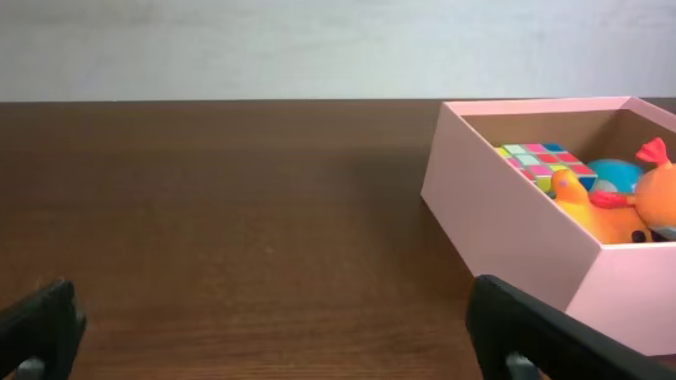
Robot, how far are your fingertips from the colour-tiled puzzle cube (millimetres)? Tell me briefly. My estimate: 359 mm.
To grab the blue toy at pixel (618, 173), do I steer left or right? Tell me briefly. Confirmed: right.
Determine if the orange toy at pixel (655, 198) is positioned left of the end effector. (yes/no) no
How far is it, along the gripper's heading, from the fingertips to the blue toy at pixel (618, 173) (millimetres)? Tell me briefly. 233 mm or so.
How much more forward travel do the fingers need to be level with the orange toy at pixel (655, 198) (millimetres)? Tell me briefly. 159 mm forward.
